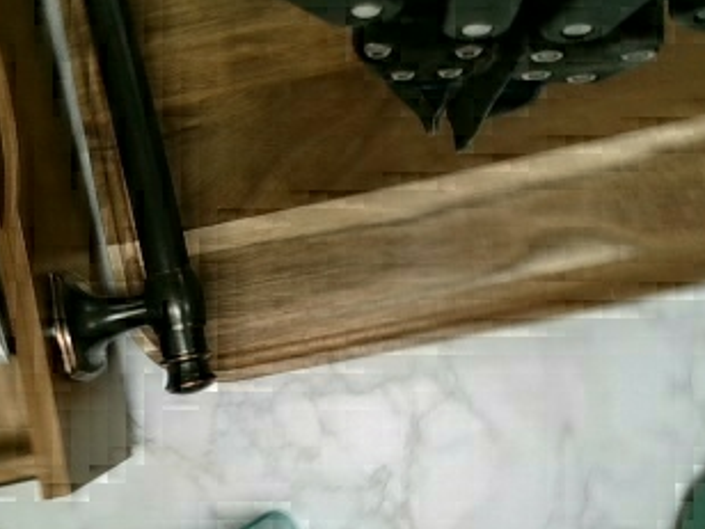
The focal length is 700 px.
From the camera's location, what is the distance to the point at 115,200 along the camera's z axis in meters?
0.400

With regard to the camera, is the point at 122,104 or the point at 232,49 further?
the point at 232,49

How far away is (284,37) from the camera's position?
0.415 metres

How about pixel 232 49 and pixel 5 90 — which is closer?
pixel 5 90

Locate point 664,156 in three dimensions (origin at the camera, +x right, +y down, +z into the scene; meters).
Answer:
(0.177, -0.061, 0.412)

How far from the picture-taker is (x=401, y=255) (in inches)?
15.97

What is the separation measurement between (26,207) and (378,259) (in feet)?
0.619

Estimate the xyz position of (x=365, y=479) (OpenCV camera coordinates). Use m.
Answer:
(0.007, 0.121, 0.401)

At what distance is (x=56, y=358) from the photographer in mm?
305

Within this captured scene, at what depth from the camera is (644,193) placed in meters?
0.411

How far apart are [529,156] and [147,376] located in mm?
253

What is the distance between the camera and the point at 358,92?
413 millimetres

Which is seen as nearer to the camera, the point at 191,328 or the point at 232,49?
the point at 191,328

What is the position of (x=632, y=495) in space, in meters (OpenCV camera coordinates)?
(0.154, 0.127, 0.403)

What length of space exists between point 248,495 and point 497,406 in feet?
0.491

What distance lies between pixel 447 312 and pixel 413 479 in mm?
96

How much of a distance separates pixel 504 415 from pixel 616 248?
0.113m

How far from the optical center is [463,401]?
406 millimetres

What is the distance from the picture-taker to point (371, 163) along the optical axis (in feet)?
1.343

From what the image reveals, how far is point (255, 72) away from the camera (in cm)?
41.3

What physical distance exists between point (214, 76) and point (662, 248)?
27.5 centimetres
